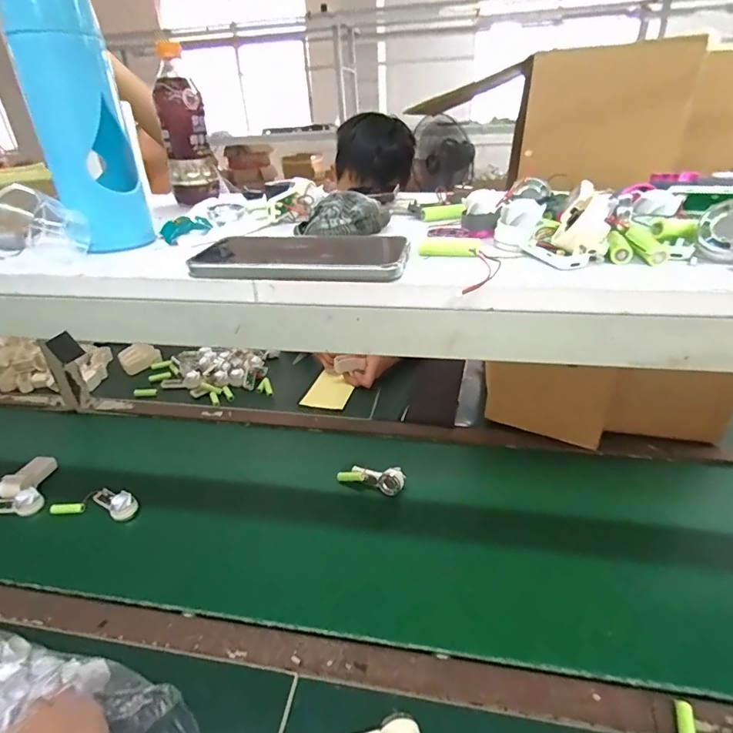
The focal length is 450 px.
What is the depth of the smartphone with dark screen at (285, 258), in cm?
35.7
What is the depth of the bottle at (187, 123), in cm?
56.9
